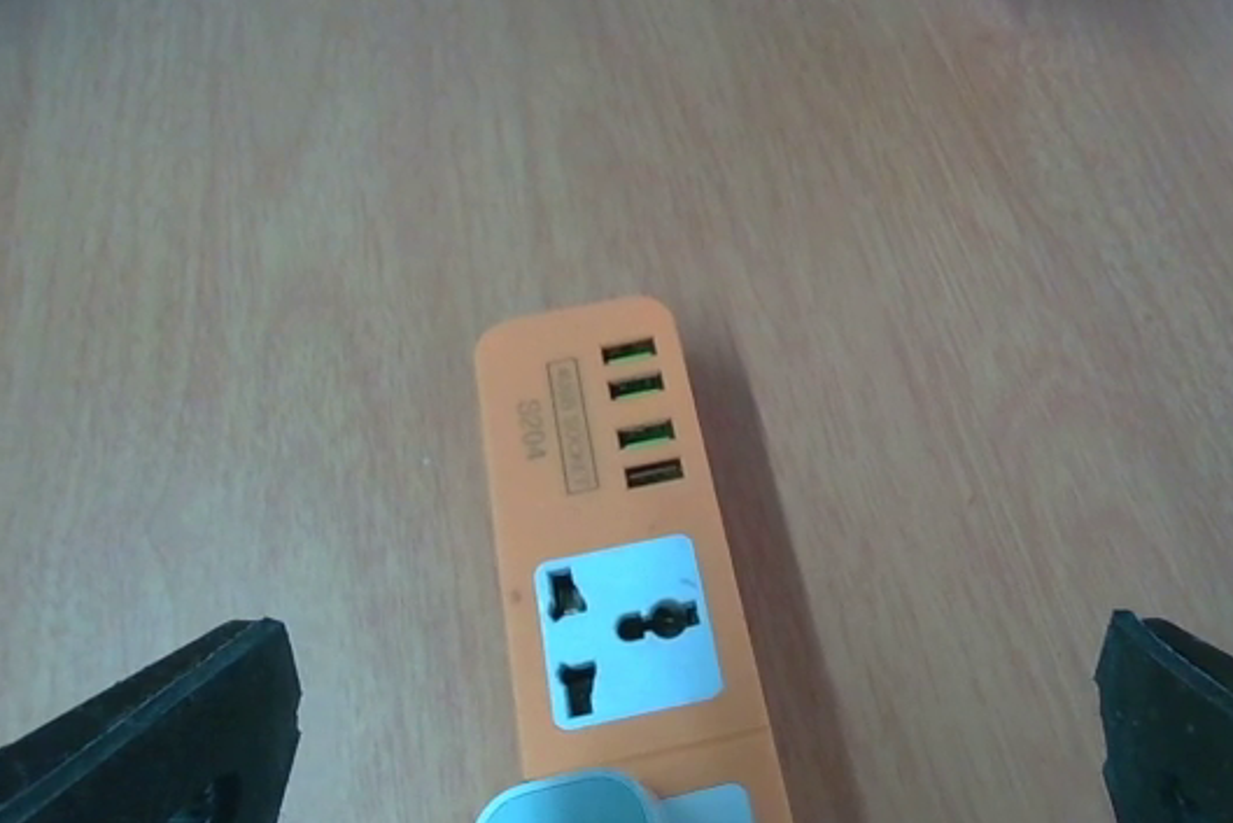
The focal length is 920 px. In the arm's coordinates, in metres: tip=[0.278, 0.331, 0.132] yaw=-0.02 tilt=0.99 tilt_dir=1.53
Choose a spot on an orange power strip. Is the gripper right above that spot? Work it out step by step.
Orange power strip: pixel (639, 688)
Going straight down, the gripper lands at: (682, 767)
Error right in the picture ≈ -0.008 m
Error up in the picture ≈ 0.015 m
Picture right, in the arm's axes = (cos(yaw), sin(yaw)) = (cos(-0.02), sin(-0.02)) = (1.000, -0.020)
Picture up, in the arm's axes = (-sin(yaw), cos(yaw)) = (0.020, 1.000)
Move = error right × picture right + error up × picture up = -0.008 × (1.000, -0.020) + 0.015 × (0.020, 1.000) = (-0.008, 0.015) m
Goal = tip + move = (0.278, 0.331) + (-0.008, 0.015) = (0.270, 0.346) m
Length of the move = √((-0.008)² + 0.015²) = 0.017 m
Lined up (within 0.02 m)? 0.017 < 0.02, so yes
